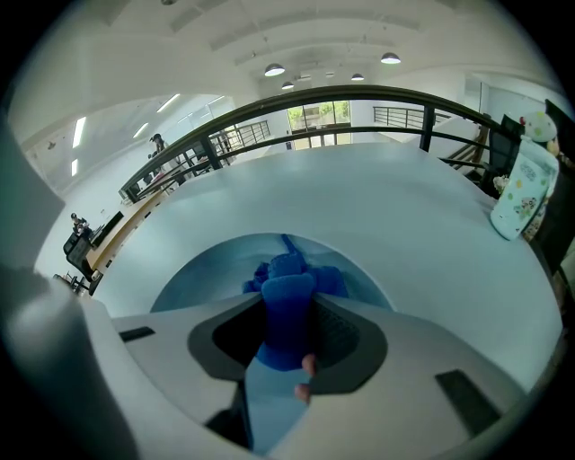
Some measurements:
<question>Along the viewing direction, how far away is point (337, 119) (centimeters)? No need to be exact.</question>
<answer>Point (337, 119) sits about 469 centimeters away.</answer>
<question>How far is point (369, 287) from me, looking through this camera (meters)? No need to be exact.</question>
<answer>The depth is 0.09 meters.</answer>
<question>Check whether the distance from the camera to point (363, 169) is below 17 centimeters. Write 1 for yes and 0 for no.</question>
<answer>0</answer>
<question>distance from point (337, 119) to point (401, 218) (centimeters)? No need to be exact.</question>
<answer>660 centimeters</answer>
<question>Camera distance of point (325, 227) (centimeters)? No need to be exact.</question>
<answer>Around 19 centimeters.</answer>
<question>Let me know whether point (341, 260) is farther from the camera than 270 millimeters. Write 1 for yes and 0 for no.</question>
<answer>0</answer>
